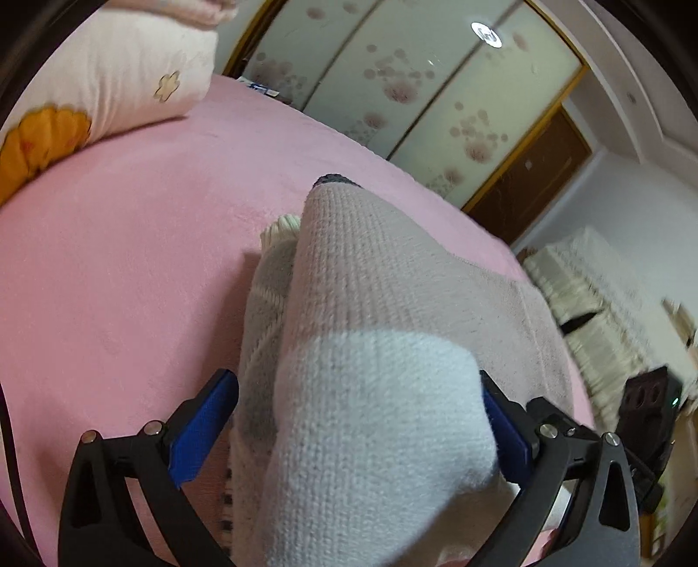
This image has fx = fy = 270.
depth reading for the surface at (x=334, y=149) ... 0.80 m
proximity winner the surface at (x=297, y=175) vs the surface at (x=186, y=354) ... the surface at (x=186, y=354)
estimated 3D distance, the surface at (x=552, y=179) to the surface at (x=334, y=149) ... 2.67 m
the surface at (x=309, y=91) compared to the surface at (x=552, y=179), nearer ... the surface at (x=309, y=91)
